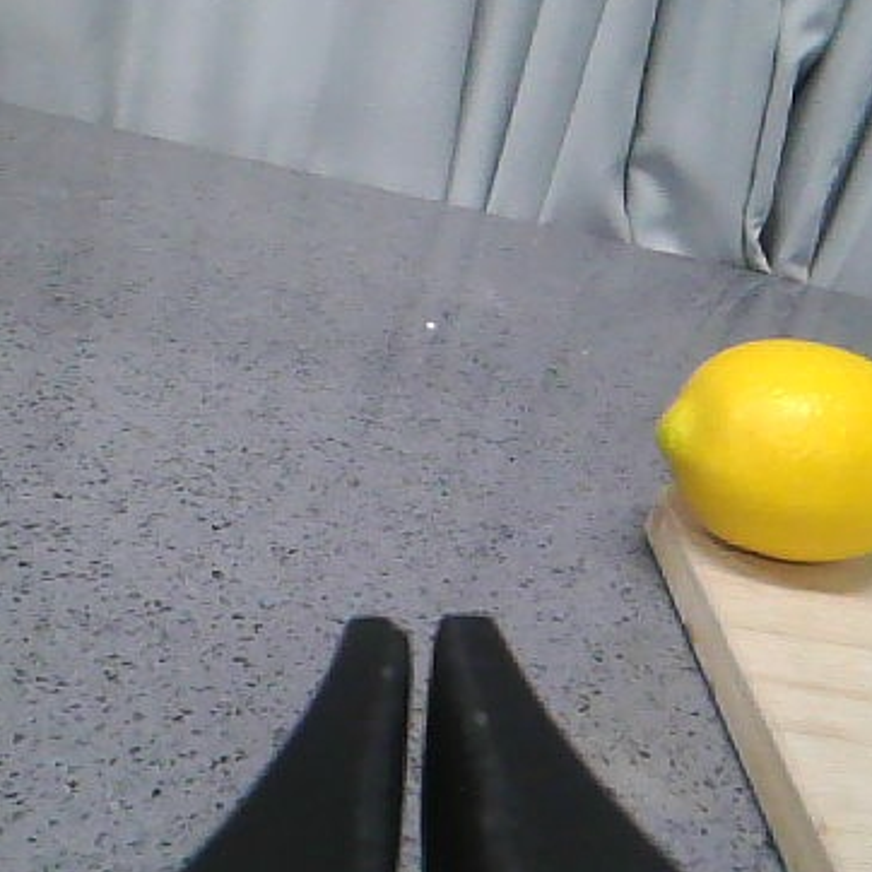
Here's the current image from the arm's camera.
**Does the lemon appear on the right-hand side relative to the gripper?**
Yes

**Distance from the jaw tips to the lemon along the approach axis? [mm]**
About 199 mm

